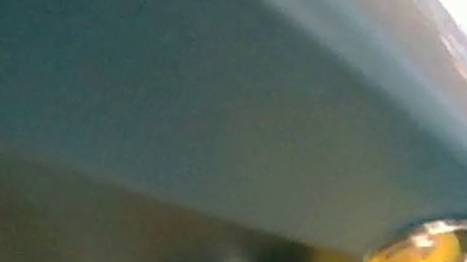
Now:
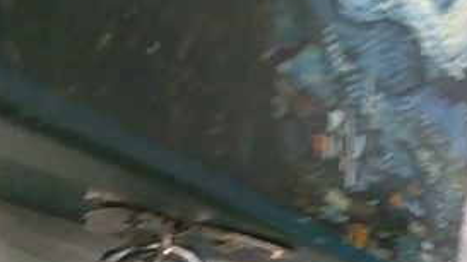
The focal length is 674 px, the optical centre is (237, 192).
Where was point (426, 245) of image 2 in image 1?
moved
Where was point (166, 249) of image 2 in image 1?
moved
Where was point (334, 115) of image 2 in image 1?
moved
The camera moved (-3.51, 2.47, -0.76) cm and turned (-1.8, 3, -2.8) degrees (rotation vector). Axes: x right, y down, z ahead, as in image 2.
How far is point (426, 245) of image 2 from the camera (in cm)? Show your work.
In image 1: it moved, so can't triangulate
Depth by eye: about 14.6 cm
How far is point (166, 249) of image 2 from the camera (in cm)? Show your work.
In image 1: it moved, so can't triangulate
Depth by eye: about 12.1 cm
